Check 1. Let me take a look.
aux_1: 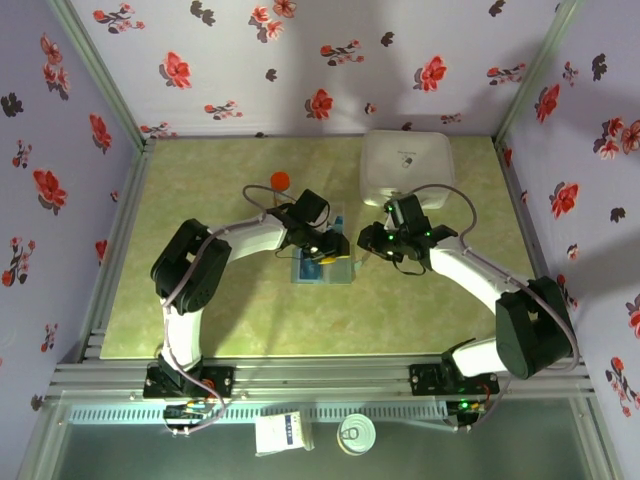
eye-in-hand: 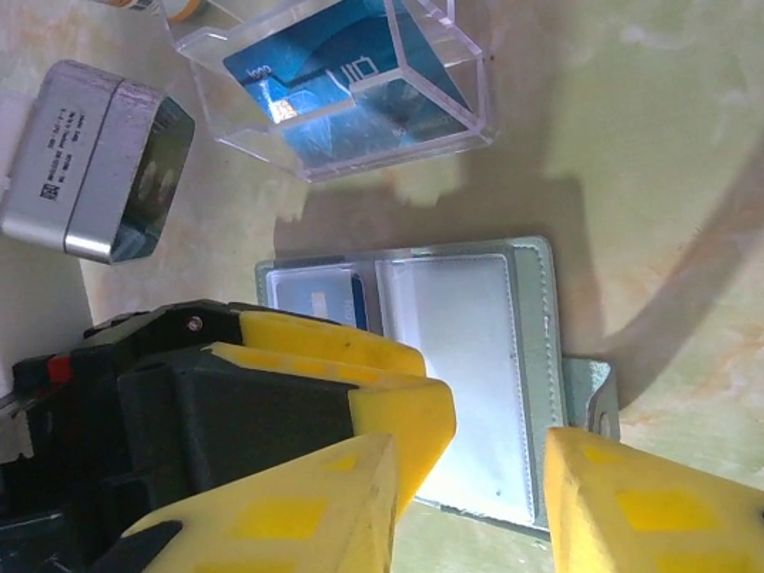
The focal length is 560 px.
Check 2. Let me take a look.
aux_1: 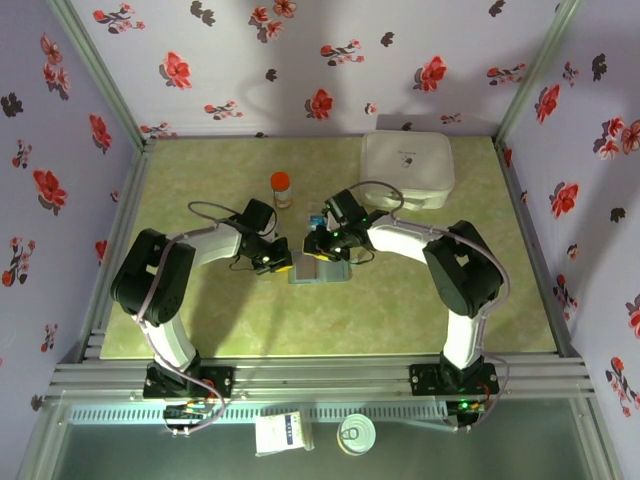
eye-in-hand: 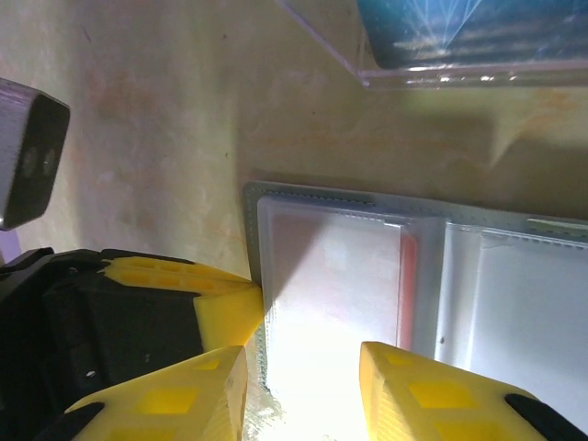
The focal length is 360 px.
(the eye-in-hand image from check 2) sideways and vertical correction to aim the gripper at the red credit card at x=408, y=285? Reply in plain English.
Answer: 32 millimeters to the right and 10 millimeters up, roughly.
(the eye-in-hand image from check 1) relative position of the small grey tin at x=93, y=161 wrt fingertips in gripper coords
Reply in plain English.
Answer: Roughly 86 millimeters to the left, 36 millimeters up and 52 millimeters forward.
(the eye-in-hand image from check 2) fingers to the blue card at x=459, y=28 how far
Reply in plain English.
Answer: About 87 millimeters from the blue card at x=459, y=28.
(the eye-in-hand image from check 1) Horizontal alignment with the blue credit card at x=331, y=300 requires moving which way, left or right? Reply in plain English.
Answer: Hmm, left.
